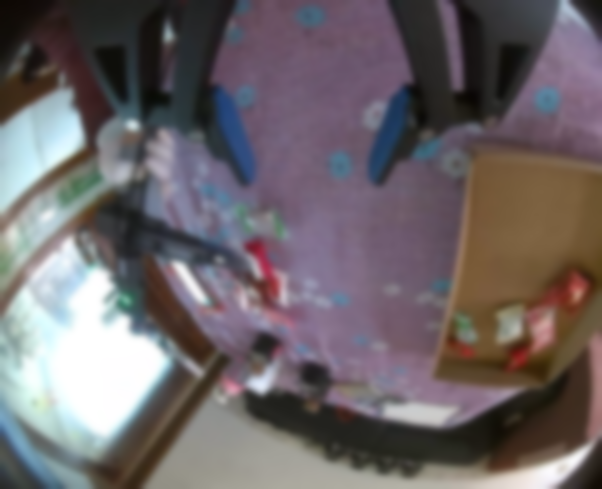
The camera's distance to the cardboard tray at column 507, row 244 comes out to 14.5 cm.
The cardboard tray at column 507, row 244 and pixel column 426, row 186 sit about 9.1 cm from each other.
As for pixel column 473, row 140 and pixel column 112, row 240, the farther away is pixel column 112, row 240.
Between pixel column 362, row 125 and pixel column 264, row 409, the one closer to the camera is pixel column 362, row 125.
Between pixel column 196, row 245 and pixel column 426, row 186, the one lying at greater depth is pixel column 196, row 245.
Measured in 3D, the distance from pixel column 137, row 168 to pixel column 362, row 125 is 21.5 cm.
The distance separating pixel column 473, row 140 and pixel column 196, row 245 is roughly 25.3 cm.
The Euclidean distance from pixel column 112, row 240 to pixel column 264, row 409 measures 167.4 cm.
